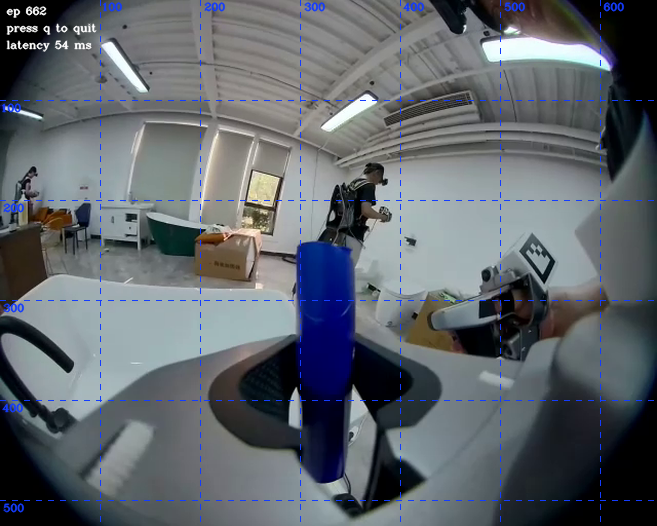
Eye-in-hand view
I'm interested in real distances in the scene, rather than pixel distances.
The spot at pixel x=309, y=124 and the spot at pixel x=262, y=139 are 1.08 metres apart.
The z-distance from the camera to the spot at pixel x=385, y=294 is 1.77 metres.
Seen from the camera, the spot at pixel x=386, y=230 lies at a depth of 2.76 metres.
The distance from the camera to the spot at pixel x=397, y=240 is 2.55 metres.
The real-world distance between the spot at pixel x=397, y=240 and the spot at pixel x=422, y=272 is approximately 0.71 metres.
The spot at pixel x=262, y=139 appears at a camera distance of 2.75 metres.
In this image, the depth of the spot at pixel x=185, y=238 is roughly 2.07 metres.
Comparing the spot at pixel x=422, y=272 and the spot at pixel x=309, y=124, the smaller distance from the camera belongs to the spot at pixel x=422, y=272.
